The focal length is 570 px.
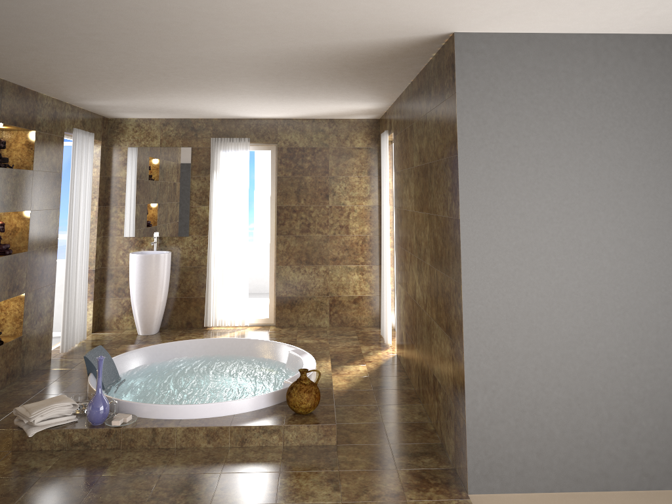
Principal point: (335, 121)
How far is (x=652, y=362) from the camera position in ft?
10.2

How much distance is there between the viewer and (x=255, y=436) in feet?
11.7

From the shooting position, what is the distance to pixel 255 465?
330cm

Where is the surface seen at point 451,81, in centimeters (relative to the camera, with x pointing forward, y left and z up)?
(337, -68, 24)

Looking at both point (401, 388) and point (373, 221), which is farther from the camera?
point (373, 221)

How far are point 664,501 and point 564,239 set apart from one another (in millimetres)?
1380

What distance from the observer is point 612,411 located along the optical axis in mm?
3060

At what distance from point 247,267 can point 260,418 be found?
3165 mm

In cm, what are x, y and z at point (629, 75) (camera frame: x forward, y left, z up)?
(330, -171, 27)

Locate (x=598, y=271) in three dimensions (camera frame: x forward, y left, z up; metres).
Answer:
(3.15, -1.46, -0.83)

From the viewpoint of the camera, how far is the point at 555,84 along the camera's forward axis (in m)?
3.28

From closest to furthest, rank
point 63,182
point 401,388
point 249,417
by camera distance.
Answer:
point 249,417 < point 401,388 < point 63,182

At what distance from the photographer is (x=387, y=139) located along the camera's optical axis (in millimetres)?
6148

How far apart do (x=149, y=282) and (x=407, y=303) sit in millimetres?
3035

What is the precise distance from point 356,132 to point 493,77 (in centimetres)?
386

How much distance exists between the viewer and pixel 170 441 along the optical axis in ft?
11.6

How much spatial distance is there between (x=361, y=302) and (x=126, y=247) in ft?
9.47

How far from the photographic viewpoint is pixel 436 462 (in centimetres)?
333

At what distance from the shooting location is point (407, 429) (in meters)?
3.80

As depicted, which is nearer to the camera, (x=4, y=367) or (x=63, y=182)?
(x=4, y=367)

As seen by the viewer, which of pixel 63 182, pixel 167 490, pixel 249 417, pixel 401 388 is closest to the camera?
pixel 167 490

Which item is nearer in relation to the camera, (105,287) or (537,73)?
(537,73)

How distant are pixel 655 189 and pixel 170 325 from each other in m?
5.49
